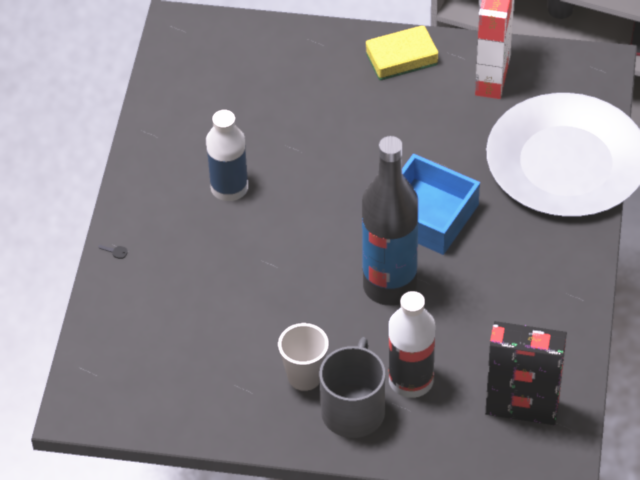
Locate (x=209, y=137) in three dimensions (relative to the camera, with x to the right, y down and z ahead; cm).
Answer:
(-15.7, -14.5, 317.2)

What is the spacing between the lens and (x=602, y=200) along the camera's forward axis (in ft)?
10.55

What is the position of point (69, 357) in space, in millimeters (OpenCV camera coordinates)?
(-345, 162, 3082)

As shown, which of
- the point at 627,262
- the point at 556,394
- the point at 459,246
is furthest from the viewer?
the point at 627,262

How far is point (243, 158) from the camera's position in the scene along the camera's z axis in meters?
3.19

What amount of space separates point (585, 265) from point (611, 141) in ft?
0.76

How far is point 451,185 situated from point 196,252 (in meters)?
0.38

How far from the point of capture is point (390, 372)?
3016mm

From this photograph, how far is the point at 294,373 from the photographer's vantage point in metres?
3.00

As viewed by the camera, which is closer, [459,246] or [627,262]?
[459,246]

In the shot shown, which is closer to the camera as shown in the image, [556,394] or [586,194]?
[556,394]

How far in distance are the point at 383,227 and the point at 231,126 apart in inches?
11.68

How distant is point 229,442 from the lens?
2.99 metres

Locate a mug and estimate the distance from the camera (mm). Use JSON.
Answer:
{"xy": [352, 391], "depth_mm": 3032}

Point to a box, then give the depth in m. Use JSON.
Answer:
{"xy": [493, 47], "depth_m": 3.273}

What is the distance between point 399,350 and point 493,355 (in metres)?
0.13

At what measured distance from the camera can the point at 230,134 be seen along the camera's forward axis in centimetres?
315.4

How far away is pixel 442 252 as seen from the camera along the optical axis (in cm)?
317.4

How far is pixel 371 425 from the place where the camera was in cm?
298.1
